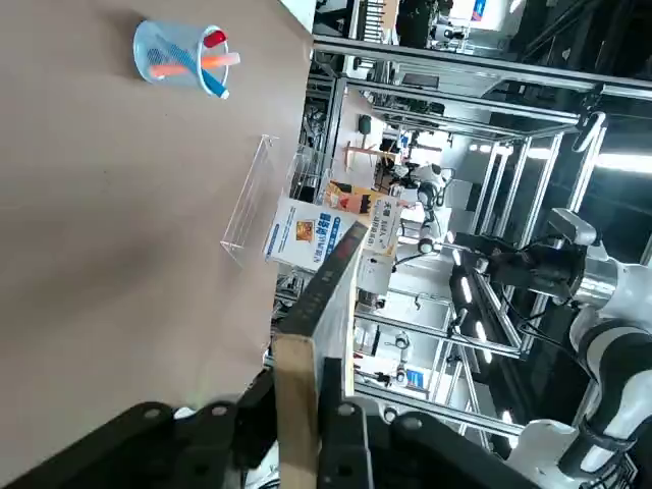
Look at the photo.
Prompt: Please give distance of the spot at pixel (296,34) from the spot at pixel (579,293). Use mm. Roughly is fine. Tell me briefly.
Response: Around 976 mm, point to point.

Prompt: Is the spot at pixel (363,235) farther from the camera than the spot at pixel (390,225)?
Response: no

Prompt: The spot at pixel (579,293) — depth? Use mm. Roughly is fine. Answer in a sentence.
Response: It's about 597 mm away.

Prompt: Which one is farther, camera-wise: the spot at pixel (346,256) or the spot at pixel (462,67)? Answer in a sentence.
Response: I'd go with the spot at pixel (462,67).

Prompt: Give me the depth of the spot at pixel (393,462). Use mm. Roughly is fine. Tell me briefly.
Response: 99 mm from the camera.

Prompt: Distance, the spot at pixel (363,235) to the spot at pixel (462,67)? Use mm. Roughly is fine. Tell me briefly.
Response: Around 1116 mm, point to point.

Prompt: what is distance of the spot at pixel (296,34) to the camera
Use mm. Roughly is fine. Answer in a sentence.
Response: The depth is 1115 mm.

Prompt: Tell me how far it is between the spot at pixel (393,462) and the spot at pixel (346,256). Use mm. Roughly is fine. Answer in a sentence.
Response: I get 106 mm.

